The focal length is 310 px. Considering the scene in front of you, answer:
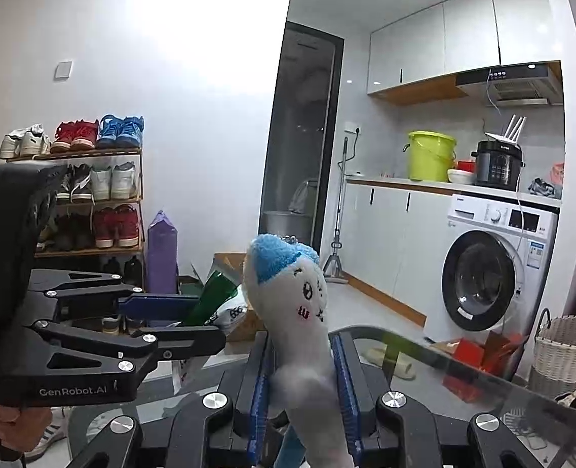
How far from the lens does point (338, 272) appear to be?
8.368ft

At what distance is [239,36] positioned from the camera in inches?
57.31

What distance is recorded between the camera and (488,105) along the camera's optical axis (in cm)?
175.0

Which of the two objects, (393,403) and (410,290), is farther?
(410,290)

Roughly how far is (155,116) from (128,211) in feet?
1.700

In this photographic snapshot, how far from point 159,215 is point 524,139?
2.207m

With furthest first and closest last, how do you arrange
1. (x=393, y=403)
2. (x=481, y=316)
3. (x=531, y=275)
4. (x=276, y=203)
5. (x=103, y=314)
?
(x=276, y=203), (x=481, y=316), (x=531, y=275), (x=103, y=314), (x=393, y=403)

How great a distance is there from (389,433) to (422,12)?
271.6 centimetres

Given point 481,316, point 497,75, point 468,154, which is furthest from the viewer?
point 468,154

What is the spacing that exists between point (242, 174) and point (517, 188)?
57.35 inches

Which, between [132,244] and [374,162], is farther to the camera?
[374,162]

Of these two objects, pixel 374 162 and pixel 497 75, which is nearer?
pixel 497 75

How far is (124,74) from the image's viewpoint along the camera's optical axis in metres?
1.275

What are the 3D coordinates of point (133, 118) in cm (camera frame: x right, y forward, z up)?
(-68.3, 119.3, 52.4)

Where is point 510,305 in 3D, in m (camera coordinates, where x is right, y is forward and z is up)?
(0.957, 1.064, -0.286)

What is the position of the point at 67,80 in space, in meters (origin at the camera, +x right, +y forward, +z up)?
(-1.131, 1.154, 0.823)

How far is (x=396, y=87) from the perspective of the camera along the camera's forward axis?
2.185 m

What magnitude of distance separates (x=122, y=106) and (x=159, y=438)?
163.8 cm

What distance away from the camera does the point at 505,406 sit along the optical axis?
0.396 meters

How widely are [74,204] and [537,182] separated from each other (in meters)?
2.086

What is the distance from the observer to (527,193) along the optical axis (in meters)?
1.164

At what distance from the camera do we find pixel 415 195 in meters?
1.827

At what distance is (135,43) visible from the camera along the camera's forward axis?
1253 millimetres
